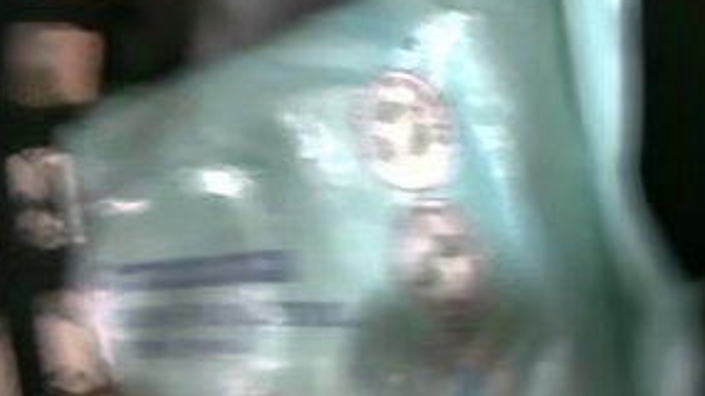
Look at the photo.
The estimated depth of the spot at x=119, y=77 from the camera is 6 in.
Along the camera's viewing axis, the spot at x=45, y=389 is 6 in out.
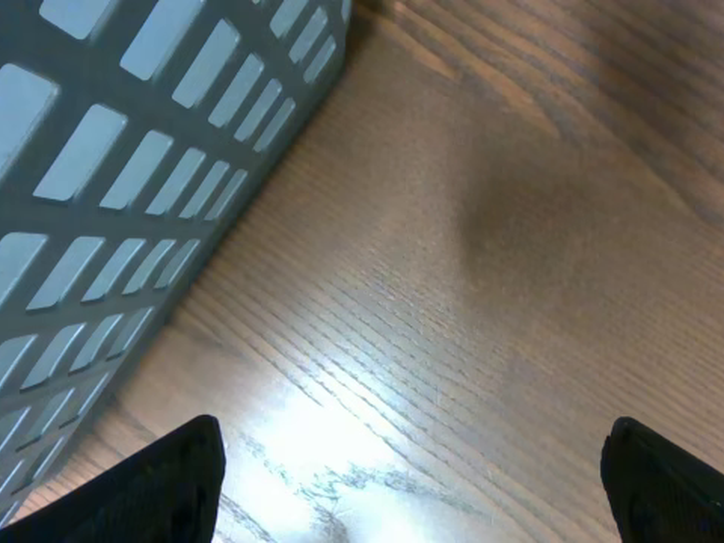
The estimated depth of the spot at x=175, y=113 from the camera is 6 in.
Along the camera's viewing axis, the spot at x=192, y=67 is 5 in out.
